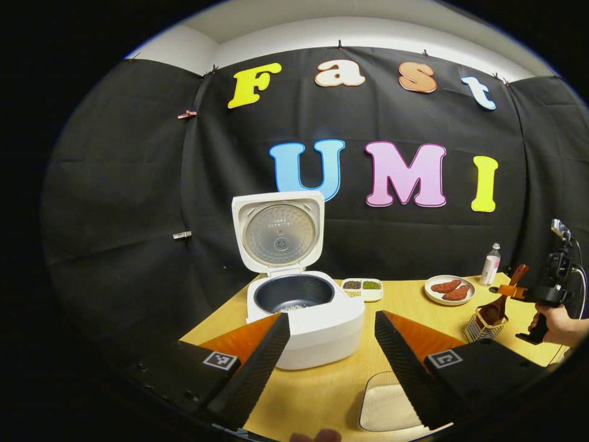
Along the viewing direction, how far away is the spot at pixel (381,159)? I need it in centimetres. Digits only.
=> 70.2
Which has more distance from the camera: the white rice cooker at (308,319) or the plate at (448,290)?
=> plate
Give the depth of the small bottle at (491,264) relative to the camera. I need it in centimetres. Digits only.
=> 43.4
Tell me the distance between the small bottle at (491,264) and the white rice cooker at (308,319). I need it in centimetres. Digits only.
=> 71.2
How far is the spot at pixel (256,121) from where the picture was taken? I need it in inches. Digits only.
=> 32.7
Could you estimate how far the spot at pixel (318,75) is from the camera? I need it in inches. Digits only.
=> 27.7
